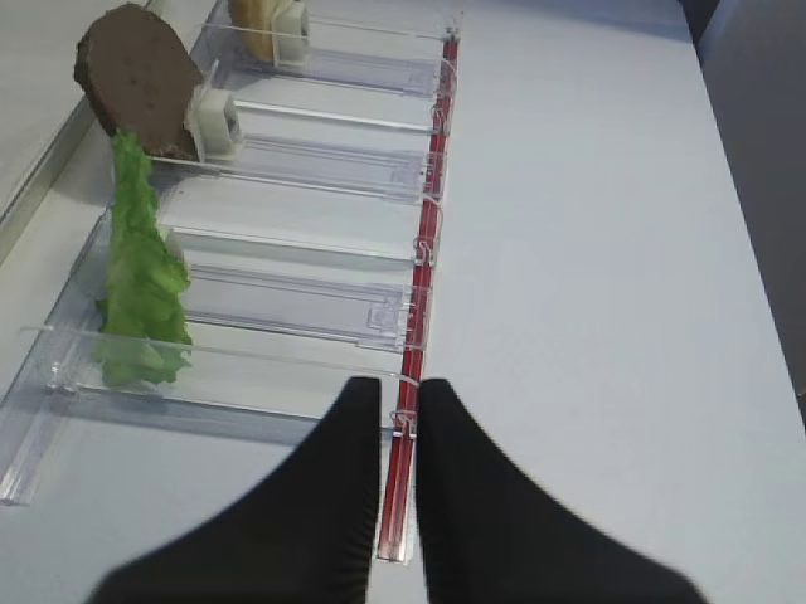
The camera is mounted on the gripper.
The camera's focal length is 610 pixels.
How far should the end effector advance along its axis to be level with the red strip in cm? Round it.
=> 23 cm
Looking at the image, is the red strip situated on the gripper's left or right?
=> Right
